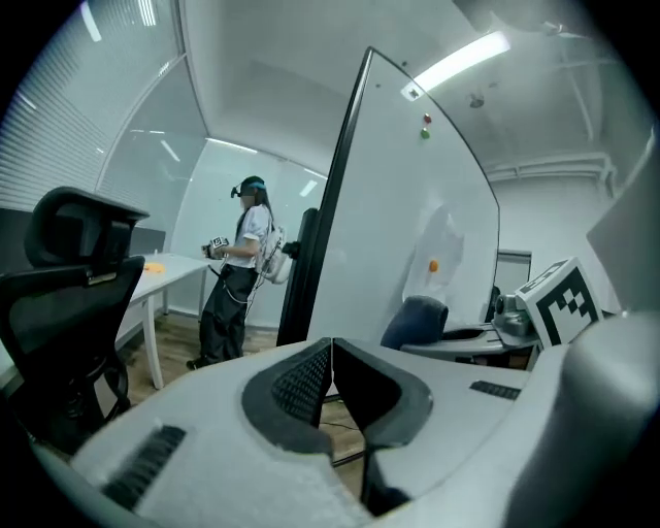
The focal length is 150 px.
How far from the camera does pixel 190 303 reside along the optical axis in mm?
1489

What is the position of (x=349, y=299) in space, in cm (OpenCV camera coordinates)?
(2.9, 5.4, 24.3)

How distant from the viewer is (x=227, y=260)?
914 mm

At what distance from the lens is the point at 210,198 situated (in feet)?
5.076

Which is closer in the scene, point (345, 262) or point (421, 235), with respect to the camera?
point (345, 262)

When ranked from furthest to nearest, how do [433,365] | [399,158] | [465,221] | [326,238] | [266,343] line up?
[266,343] → [465,221] → [399,158] → [326,238] → [433,365]

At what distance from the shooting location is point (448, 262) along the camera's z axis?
36.7 centimetres

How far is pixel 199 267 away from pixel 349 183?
5.328 feet

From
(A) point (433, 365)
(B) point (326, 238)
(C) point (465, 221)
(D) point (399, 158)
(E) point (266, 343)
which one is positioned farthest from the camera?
(E) point (266, 343)

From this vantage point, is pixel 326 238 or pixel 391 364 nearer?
pixel 391 364

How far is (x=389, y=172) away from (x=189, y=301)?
2.293 meters

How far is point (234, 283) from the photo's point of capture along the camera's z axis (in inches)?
35.98

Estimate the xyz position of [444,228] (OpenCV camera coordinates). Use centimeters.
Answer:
(28.9, -9.5, 33.7)

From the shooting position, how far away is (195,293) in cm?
150.4

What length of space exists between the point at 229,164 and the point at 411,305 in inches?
94.65

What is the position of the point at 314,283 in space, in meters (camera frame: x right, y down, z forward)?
(-0.023, 0.024, 0.212)

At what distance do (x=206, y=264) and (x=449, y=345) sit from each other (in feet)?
6.261

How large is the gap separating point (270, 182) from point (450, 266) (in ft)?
7.115

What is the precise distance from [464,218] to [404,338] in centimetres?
52.2

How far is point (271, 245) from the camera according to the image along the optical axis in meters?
1.049

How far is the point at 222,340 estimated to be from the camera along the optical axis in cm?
92.4

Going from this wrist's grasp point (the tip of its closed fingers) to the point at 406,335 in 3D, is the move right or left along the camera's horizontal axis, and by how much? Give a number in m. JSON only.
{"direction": "right", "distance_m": 0.074}

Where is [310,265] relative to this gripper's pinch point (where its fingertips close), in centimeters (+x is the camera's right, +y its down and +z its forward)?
(-3.5, -5.4, 9.6)

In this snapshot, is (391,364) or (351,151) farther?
(351,151)

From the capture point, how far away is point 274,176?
1854 mm

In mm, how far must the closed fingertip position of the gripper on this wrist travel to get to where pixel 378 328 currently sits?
201

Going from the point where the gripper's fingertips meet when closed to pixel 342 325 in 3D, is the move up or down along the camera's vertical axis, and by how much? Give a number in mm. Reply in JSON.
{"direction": "down", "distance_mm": 44}
